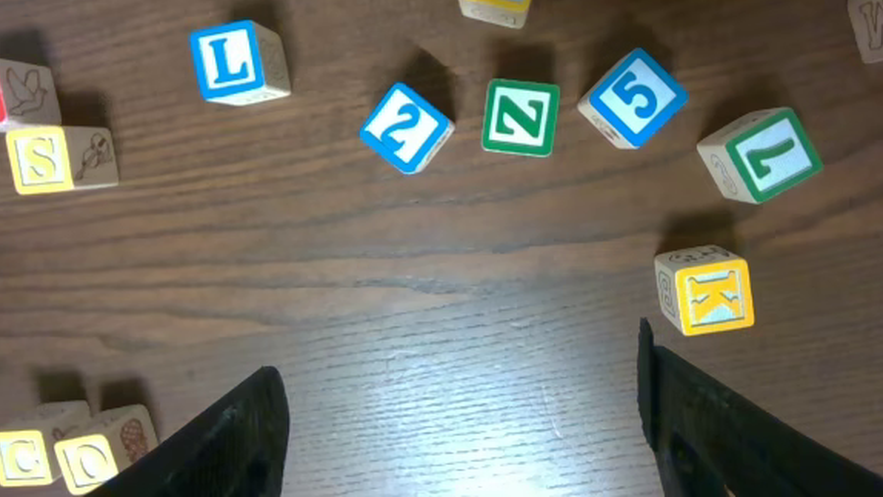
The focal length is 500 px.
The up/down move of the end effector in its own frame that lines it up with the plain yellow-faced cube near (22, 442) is 139mm down.
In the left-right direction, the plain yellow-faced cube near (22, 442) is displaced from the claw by 220mm left.
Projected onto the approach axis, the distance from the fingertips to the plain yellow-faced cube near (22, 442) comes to 110mm.
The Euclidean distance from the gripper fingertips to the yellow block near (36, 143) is 247mm.
